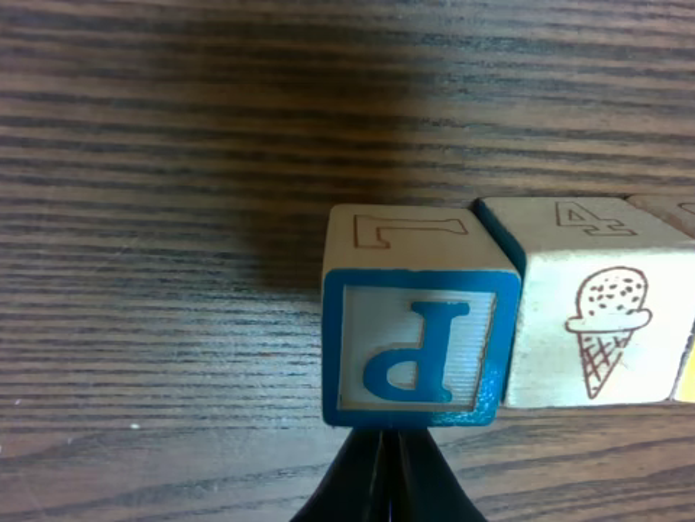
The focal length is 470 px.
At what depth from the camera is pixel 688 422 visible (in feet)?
0.392

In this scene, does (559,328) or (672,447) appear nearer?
(559,328)

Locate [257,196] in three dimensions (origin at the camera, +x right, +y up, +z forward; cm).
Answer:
(-1.8, 1.3, 9.4)

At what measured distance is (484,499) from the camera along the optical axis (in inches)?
5.10

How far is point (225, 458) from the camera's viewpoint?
0.122 meters

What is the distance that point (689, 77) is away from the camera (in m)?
0.084

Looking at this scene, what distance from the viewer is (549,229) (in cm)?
7.6

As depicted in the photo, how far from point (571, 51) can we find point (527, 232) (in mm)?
37

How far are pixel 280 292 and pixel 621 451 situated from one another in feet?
0.340

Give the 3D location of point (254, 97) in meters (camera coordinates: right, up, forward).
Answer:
(-0.017, 0.030, 0.087)

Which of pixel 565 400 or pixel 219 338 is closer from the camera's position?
pixel 565 400

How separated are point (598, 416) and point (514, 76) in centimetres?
9.0

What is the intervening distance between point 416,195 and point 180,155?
46 mm

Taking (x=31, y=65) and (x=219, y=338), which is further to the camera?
(x=219, y=338)

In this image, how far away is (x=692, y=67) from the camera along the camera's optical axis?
3.29 inches

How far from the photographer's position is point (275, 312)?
0.105 metres

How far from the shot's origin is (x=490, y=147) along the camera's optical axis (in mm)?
90
